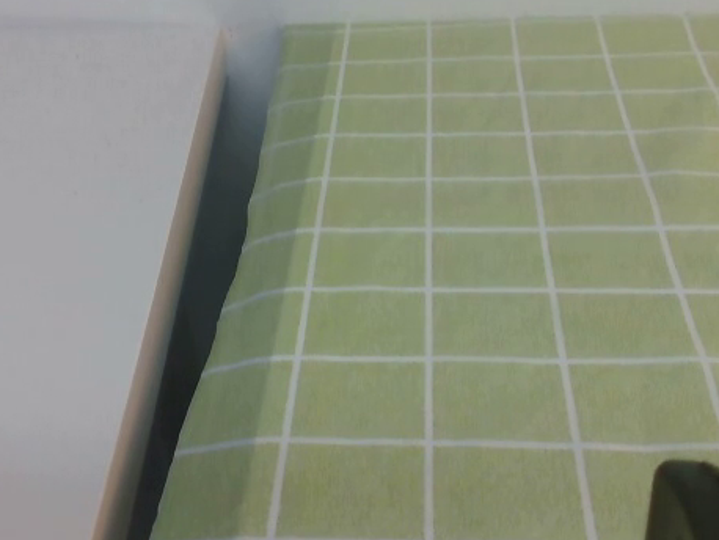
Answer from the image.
Input: What's the z-distance of the spot at (x=82, y=506) from the camera (centimeters)? Answer in JSON.
Output: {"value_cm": 31}
Input: Which one is deeper in the image, the spot at (x=11, y=134) or the spot at (x=164, y=335)? Answer in JSON.
Output: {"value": "spot at (x=11, y=134)"}
Input: Where in the image do you see a green checked cloth, and how far from the camera (in centimeters)? Answer in JSON.
Output: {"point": [481, 310], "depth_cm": 37}
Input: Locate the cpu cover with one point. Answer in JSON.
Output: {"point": null}
